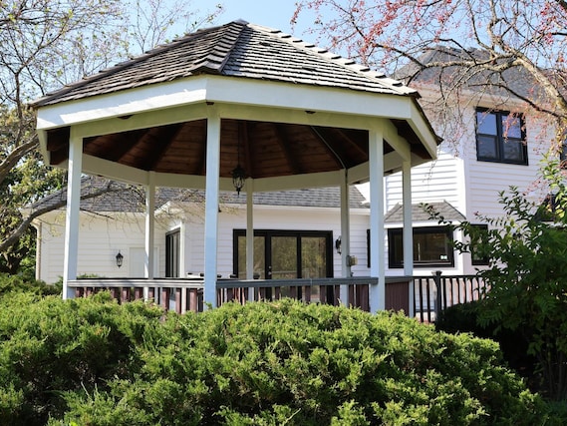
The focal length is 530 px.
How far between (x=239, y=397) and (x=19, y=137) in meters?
9.30

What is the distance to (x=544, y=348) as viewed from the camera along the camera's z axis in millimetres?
6168

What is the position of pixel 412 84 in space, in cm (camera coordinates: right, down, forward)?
(347, -347, 1438)

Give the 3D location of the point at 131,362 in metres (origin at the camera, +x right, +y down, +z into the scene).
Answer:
(-1.03, 1.01, 3.59)

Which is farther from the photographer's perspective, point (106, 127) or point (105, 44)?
point (105, 44)

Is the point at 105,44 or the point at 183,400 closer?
the point at 183,400

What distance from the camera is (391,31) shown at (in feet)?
31.1

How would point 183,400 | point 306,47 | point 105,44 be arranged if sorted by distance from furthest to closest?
point 105,44 → point 306,47 → point 183,400

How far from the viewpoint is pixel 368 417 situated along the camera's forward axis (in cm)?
331

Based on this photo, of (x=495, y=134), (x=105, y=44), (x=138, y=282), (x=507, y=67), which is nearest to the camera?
(x=138, y=282)

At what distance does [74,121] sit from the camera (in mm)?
5855

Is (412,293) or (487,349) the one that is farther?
(412,293)

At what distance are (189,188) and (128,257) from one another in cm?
862

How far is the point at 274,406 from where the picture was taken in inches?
122

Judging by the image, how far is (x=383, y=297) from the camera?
19.5 feet

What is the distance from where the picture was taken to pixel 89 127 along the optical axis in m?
6.15

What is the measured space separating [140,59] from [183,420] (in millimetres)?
5110

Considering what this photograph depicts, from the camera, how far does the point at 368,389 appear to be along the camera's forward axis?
11.2 ft

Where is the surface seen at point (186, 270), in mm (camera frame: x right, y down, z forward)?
(-2668, 1595, 14637)

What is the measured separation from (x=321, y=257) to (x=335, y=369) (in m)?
12.6

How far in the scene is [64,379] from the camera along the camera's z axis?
360 cm

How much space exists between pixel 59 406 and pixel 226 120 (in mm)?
5791

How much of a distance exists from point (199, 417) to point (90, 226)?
49.0 feet
